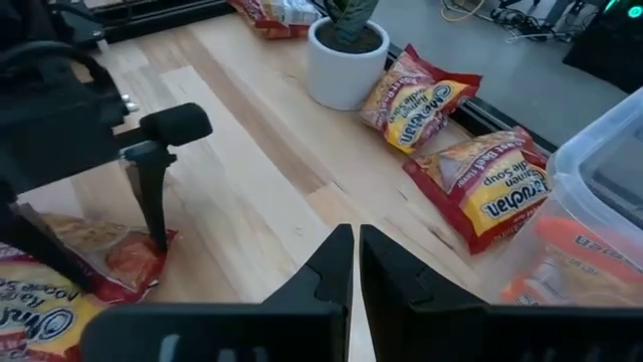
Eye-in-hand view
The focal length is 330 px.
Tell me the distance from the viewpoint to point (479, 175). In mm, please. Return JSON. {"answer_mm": 307}
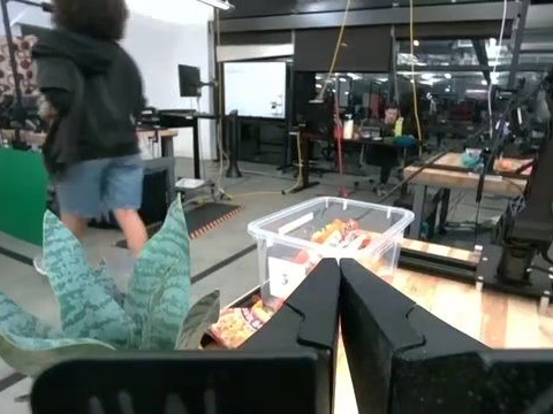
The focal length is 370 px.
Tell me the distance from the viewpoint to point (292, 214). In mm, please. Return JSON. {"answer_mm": 661}
